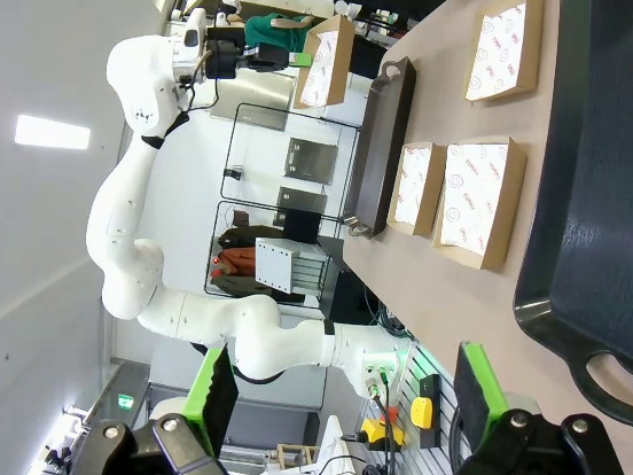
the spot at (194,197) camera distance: 4.50 m.
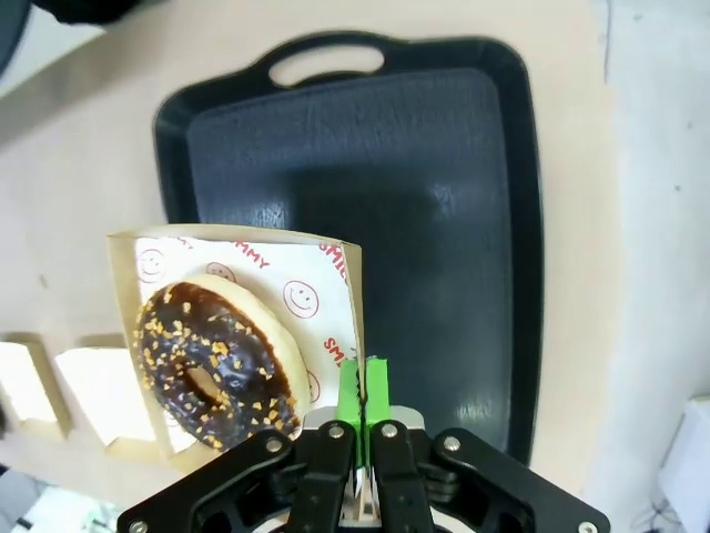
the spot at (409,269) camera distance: 0.31 m.
